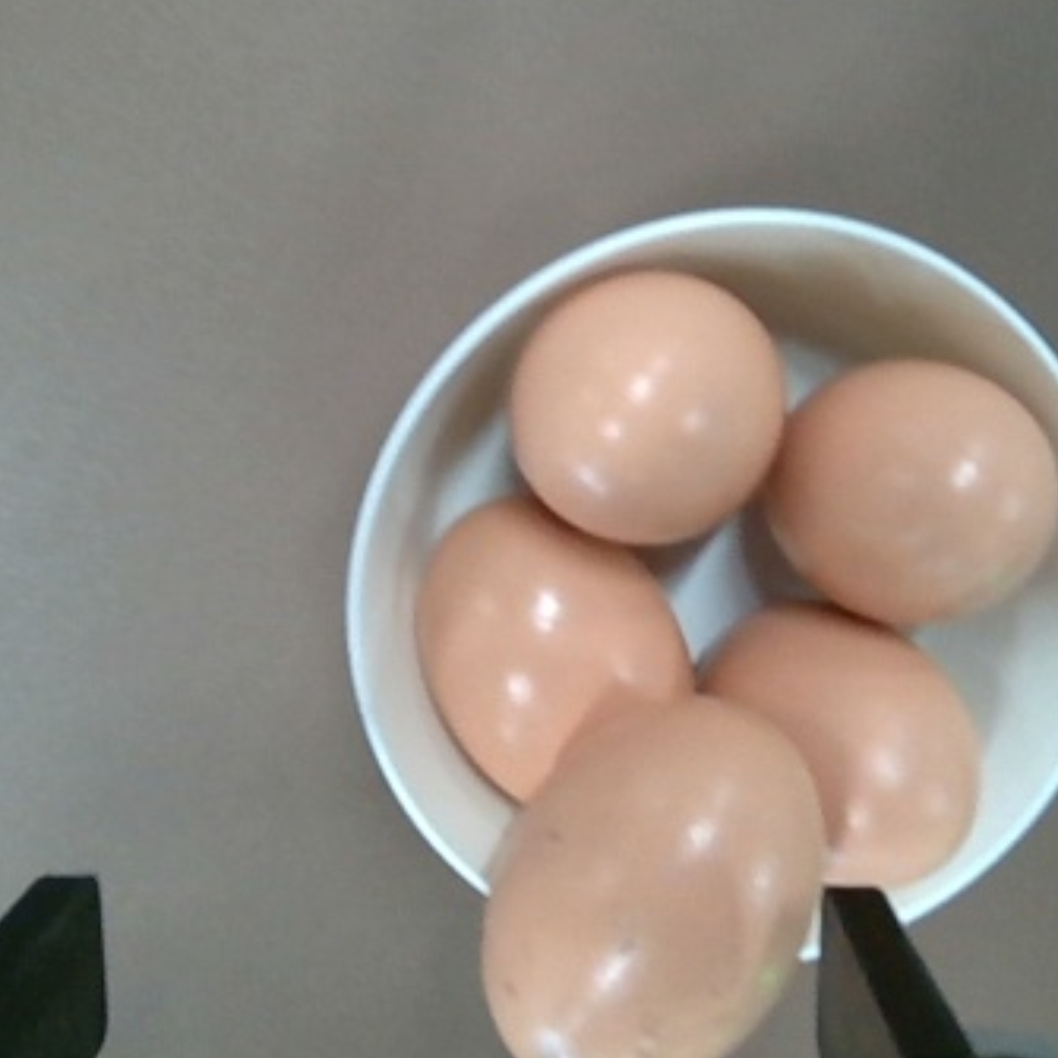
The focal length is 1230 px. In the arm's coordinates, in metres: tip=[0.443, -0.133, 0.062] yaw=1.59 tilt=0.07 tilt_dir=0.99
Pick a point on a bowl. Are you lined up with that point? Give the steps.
Bowl: pixel (841, 288)
Going straight down, the gripper lands at: (469, 823)
Error right in the image: about 0.060 m
Error up in the image: about 0.082 m
Image right, in the arm's axes = (cos(yaw), sin(yaw)) = (cos(1.59), sin(1.59)) = (-0.019, 1.000)
Image up, in the arm's axes = (-sin(yaw), cos(yaw)) = (-1.000, -0.019)
Move = error right * image right + error up * image up = 0.060 * (-0.019, 1.000) + 0.082 * (-1.000, -0.019) = (-0.083, 0.058) m
New position = tip + move = (0.443, -0.133) + (-0.083, 0.058) = (0.360, -0.075) m
Distance to move = sqrt((-0.083)^2 + 0.058^2) = 0.101 m
Lined up (within 0.02 m)? 0.101 >= 0.02, so no
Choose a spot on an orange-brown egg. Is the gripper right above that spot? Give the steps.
Orange-brown egg: pixel (547, 620)
Going straight down, the gripper lands at: (469, 823)
Error right in the image: about 0.013 m
Error up in the image: about 0.032 m
Image right, in the arm's axes = (cos(yaw), sin(yaw)) = (cos(1.59), sin(1.59)) = (-0.019, 1.000)
Image up, in the arm's axes = (-sin(yaw), cos(yaw)) = (-1.000, -0.019)
Move = error right * image right + error up * image up = 0.013 * (-0.019, 1.000) + 0.032 * (-1.000, -0.019) = (-0.032, 0.012) m
New position = tip + move = (0.443, -0.133) + (-0.032, 0.012) = (0.411, -0.121) m
Distance to move = sqrt((-0.032)^2 + 0.012^2) = 0.034 m
Lined up (within 0.02 m)? 0.034 >= 0.02, so no
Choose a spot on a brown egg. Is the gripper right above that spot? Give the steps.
Brown egg: pixel (658, 873)
Going straight down, the gripper lands at: (469, 823)
Error right in the image: about 0.025 m
Error up in the image: about 0.005 m, after correcting for the viewing angle (in raw pixels, the point is below the landing spot)
Image right, in the arm's axes = (cos(yaw), sin(yaw)) = (cos(1.59), sin(1.59)) = (-0.019, 1.000)
Image up, in the arm's axes = (-sin(yaw), cos(yaw)) = (-1.000, -0.019)
Move = error right * image right + error up * image up = 0.025 * (-0.019, 1.000) + 0.005 * (-1.000, -0.019) = (-0.005, 0.025) m
New position = tip + move = (0.443, -0.133) + (-0.005, 0.025) = (0.438, -0.108) m
Distance to move = sqrt((-0.005)^2 + 0.025^2) = 0.025 m
Lined up (within 0.02 m)? 0.025 >= 0.02, so no
